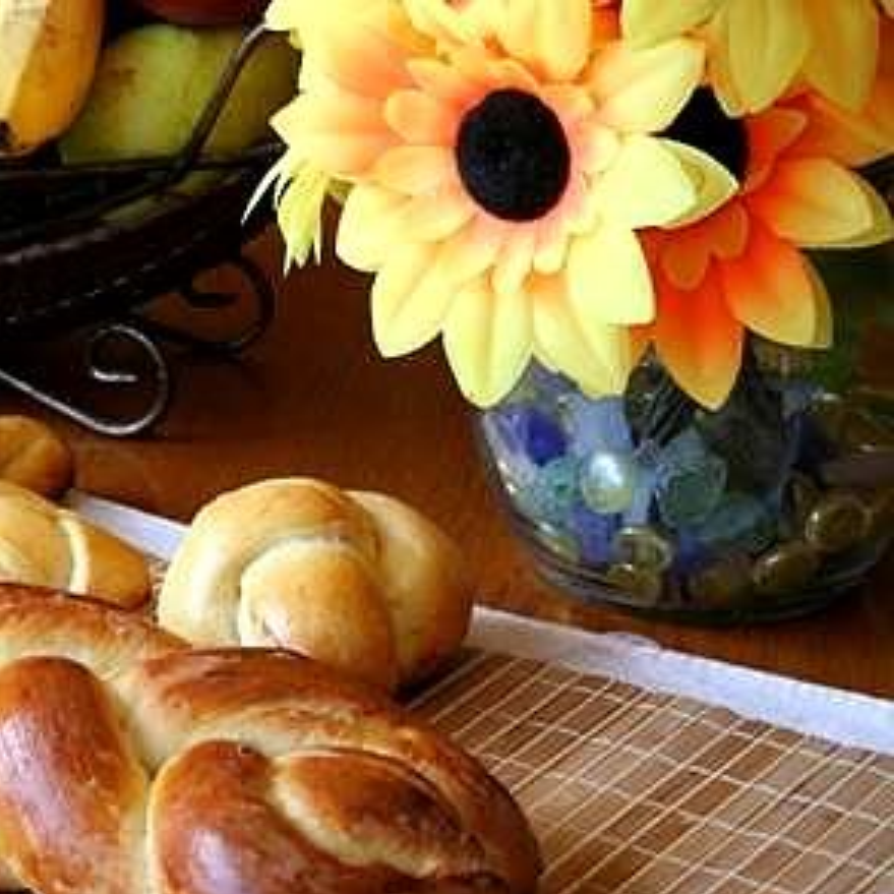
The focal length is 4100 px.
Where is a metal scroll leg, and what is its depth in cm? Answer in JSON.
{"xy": [147, 355], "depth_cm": 157.4}
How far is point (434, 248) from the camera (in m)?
1.240
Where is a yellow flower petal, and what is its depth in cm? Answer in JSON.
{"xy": [700, 343], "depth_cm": 123.8}
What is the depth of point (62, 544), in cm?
133.8
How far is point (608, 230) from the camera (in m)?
1.200
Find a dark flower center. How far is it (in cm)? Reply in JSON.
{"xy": [514, 157], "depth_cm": 121.3}
